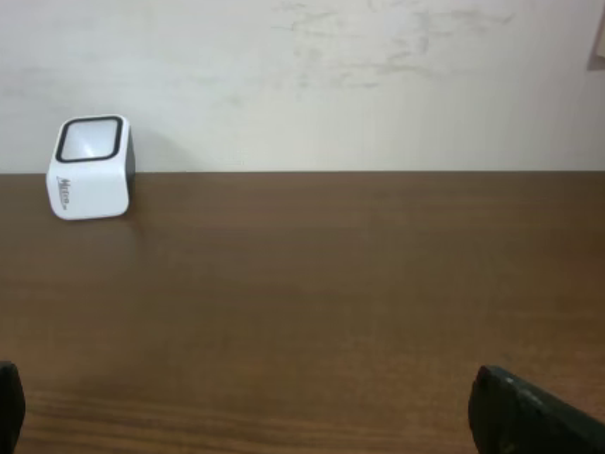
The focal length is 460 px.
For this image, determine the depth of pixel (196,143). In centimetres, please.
Roughly 60.8 centimetres.
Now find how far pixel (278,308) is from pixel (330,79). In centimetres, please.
~31.5 centimetres
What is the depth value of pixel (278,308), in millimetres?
Somewhere near 383 millimetres.
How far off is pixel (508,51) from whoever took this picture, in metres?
Maybe 0.554 metres.
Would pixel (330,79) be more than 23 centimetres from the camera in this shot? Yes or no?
Yes.
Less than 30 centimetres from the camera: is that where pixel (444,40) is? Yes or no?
No.
